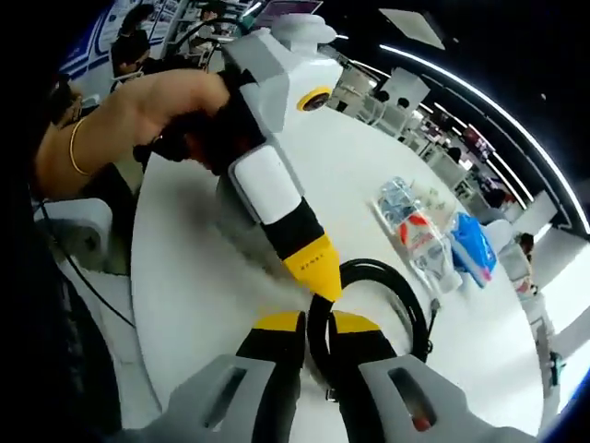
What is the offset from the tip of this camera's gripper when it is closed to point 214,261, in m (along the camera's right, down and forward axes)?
(-0.083, -0.029, 0.001)

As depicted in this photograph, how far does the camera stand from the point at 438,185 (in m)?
0.742

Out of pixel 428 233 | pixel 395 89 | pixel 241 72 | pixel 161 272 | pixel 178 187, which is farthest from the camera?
pixel 395 89

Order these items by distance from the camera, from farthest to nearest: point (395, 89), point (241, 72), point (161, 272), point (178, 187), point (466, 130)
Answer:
point (395, 89), point (466, 130), point (178, 187), point (161, 272), point (241, 72)

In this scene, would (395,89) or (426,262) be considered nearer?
(426,262)

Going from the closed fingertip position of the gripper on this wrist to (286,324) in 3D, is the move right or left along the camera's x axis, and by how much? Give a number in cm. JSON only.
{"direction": "left", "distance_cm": 2.4}

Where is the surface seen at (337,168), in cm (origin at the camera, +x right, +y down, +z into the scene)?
(4.4, -9.6, 31.8)

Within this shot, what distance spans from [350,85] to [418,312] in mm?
5344

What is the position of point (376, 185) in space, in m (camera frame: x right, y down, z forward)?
(0.122, -0.076, 0.349)

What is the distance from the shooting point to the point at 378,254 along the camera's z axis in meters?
0.218

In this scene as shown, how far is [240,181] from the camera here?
79 mm

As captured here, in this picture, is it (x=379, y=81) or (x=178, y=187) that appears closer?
(x=178, y=187)

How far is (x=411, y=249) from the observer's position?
23.1cm

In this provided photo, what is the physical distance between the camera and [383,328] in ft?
0.499

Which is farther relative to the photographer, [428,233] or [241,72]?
[428,233]

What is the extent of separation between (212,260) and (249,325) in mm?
54

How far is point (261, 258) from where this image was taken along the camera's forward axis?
0.491ft

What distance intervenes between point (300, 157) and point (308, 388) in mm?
283

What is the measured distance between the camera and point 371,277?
16.9 centimetres

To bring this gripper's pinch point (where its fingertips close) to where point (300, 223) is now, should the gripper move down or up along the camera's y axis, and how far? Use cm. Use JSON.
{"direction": "up", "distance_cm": 5.6}

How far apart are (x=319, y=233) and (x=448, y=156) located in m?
2.871

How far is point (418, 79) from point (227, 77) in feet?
17.389

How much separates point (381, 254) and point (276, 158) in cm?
18.3

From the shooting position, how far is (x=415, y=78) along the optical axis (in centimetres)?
322.3

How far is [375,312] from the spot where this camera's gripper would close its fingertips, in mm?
63

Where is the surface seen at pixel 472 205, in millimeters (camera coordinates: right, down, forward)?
(2204, -272, 2007)

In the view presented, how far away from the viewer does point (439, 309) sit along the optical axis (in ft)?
0.660
